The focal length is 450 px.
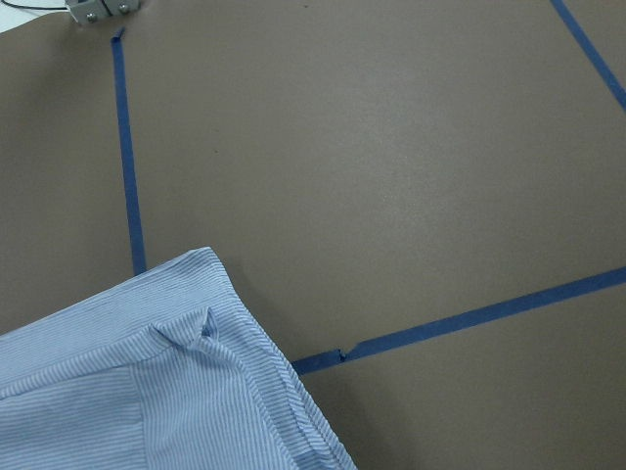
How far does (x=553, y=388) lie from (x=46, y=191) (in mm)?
404

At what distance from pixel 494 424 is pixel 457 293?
0.083m

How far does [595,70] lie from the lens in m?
0.371

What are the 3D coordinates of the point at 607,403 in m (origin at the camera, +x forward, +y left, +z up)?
(0.271, -0.177, -0.102)

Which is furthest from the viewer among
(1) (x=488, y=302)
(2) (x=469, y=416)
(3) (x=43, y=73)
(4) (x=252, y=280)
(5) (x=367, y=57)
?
(3) (x=43, y=73)

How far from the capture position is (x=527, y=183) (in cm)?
33.5

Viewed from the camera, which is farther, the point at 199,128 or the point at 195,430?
the point at 199,128

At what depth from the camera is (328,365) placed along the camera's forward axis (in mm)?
296

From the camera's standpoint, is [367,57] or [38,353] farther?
[367,57]

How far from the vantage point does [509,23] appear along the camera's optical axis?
0.400m

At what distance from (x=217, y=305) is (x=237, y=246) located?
4.8 cm

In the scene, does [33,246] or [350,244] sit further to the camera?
[33,246]

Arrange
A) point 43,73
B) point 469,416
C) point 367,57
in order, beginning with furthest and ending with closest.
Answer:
point 43,73 → point 367,57 → point 469,416

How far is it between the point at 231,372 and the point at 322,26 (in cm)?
31.5

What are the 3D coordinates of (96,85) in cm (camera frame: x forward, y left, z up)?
(41.8, 20.2, 13.7)

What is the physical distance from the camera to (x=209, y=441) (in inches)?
10.82

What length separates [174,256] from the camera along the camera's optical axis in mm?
341

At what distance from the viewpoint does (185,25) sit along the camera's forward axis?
1.436ft

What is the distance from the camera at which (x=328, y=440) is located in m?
0.262

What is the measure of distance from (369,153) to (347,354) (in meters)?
0.158

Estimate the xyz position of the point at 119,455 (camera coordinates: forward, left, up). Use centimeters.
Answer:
(28.2, 12.2, -13.9)

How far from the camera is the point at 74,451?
286mm

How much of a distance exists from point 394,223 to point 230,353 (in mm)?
147
